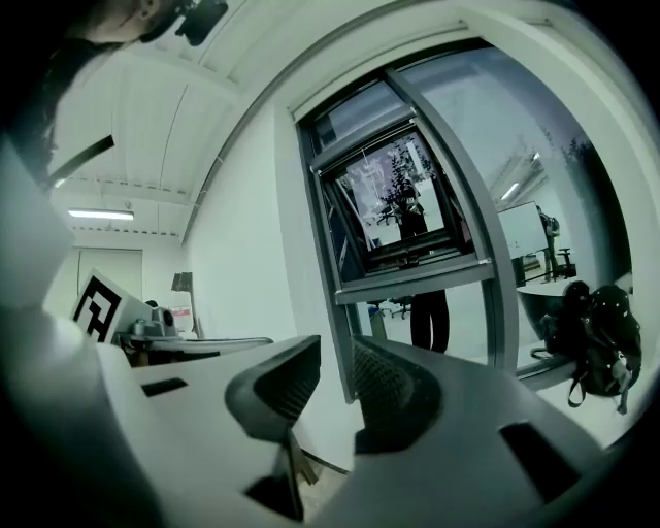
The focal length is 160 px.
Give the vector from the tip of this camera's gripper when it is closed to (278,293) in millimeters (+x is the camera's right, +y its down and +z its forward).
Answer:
(-228, 100, 566)

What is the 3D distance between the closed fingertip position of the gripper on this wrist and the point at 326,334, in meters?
0.73

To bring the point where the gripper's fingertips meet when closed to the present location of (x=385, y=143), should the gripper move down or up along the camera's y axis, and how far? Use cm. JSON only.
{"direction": "up", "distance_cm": 67.8}

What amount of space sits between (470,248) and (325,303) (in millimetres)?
734

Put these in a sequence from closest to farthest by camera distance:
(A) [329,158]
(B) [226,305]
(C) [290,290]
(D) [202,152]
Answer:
(C) [290,290]
(A) [329,158]
(B) [226,305]
(D) [202,152]

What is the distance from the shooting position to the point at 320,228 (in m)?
0.89

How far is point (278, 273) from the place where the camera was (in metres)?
0.68

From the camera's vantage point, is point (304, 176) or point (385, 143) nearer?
point (385, 143)

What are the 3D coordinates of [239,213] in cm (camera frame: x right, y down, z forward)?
(-62.1, -30.9, 95.0)

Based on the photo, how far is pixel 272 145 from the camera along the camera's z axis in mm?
784

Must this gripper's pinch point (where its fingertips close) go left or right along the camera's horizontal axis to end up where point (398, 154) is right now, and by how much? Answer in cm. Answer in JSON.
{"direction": "right", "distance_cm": 34.8}

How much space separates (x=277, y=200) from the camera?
0.71 meters

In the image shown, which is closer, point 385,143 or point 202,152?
point 385,143

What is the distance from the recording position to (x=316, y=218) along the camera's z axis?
88.8 cm

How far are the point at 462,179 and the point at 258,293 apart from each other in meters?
1.09

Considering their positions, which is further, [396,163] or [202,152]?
[202,152]

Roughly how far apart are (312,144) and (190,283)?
110.19 inches

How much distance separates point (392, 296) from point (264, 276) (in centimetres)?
62.0

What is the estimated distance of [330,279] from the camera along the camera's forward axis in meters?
0.85

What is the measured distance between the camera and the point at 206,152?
1.25 meters

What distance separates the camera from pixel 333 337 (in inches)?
30.96

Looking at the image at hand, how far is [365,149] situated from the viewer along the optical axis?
2.490ft

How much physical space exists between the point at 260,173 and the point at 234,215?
0.38 meters

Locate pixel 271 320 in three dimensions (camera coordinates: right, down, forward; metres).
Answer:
(-0.288, 0.295, 0.699)

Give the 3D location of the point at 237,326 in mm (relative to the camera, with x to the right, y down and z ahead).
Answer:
(-645, 464, 935)

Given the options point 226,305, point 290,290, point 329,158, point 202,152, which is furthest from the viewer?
point 202,152

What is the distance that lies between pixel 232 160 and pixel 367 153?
1.27 meters
